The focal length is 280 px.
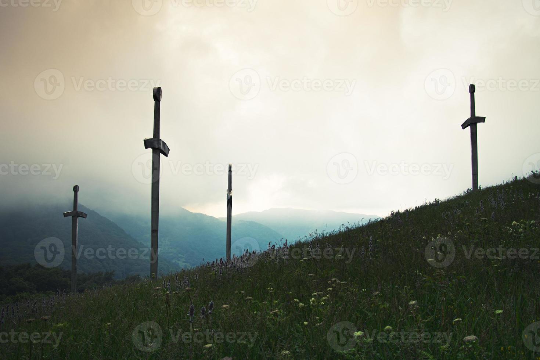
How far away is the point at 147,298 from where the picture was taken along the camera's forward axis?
5352 millimetres

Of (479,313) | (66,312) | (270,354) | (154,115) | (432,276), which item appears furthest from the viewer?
(154,115)

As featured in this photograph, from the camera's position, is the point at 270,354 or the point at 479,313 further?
the point at 479,313

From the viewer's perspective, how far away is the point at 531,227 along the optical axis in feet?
18.5

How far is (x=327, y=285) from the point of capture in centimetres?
450

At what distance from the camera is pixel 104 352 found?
315 centimetres

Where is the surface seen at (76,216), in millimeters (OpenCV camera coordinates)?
(-11435, 2161, 16344)

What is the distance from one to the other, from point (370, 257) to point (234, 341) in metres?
3.83

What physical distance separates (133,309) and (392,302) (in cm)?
406

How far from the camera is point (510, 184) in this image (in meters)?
11.0

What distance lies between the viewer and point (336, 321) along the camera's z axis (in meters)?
3.08

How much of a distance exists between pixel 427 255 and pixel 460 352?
3.18m

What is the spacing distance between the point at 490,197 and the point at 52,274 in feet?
236

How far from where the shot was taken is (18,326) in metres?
4.99

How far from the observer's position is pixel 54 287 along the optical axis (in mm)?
52125

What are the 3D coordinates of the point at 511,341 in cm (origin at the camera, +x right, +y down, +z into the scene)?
(225, 150, 257)

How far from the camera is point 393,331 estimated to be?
2.90 metres

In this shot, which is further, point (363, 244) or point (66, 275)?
point (66, 275)

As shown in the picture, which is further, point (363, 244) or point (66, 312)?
point (363, 244)

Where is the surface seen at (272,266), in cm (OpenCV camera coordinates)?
(5, 196, 624)

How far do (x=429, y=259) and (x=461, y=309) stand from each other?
5.52 ft

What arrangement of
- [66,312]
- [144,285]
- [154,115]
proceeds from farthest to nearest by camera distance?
[154,115] → [144,285] → [66,312]

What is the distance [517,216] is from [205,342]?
778 centimetres
